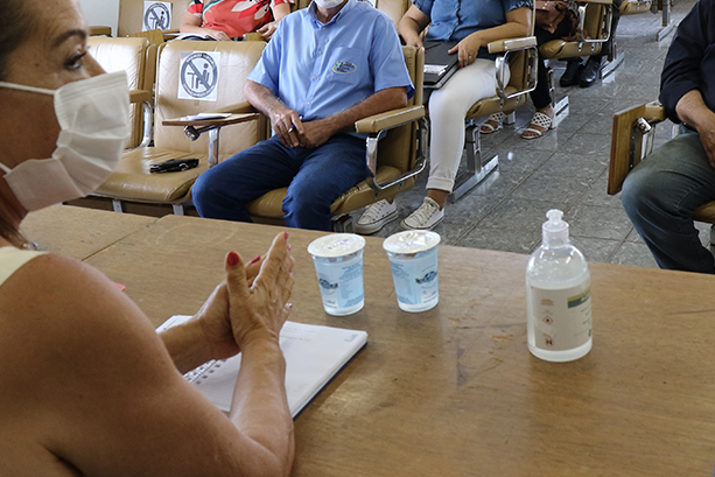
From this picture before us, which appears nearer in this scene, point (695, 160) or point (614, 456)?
point (614, 456)

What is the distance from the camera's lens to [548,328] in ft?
4.20

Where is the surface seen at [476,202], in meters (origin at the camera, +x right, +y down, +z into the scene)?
(0.52, -0.16, 3.91)

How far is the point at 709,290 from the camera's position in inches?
56.0

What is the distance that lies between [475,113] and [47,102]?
2.99m

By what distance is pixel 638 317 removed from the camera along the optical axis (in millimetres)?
1377

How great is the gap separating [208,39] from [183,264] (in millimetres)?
2000

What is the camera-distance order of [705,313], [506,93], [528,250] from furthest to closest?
[506,93] > [528,250] > [705,313]

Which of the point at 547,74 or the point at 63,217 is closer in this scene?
the point at 63,217

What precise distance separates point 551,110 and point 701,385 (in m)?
3.87

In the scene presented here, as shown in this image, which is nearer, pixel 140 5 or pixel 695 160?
pixel 695 160

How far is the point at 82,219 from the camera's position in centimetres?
219

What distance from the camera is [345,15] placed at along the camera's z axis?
11.0 feet

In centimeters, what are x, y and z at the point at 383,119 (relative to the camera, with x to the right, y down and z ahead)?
(9, -39, 295)

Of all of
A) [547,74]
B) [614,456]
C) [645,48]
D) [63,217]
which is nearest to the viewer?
[614,456]

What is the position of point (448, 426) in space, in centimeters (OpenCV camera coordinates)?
(12, 24, 118)

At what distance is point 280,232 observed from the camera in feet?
6.16

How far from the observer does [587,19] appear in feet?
16.6

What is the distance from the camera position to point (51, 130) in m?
1.12

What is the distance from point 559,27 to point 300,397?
4144mm

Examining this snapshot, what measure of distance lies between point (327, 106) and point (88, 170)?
7.04 ft

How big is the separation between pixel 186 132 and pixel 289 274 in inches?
78.6

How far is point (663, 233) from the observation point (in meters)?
2.51
